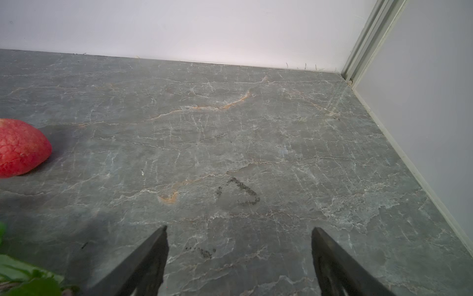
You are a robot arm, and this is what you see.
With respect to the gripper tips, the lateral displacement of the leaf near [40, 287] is 0.12 meters to the left.
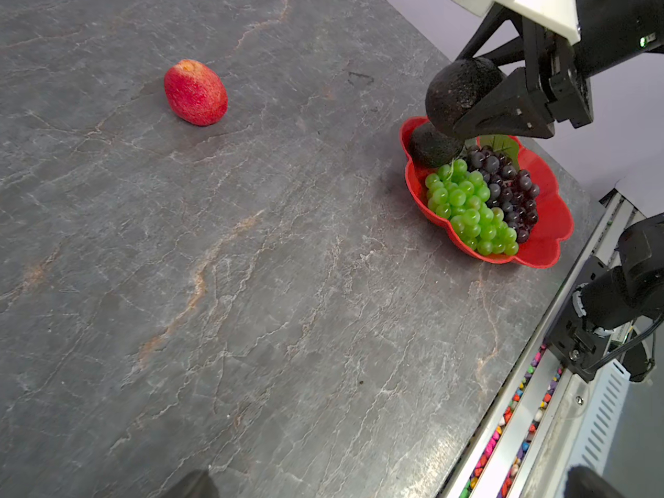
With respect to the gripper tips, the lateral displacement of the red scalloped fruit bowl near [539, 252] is 0.20 meters to the right.
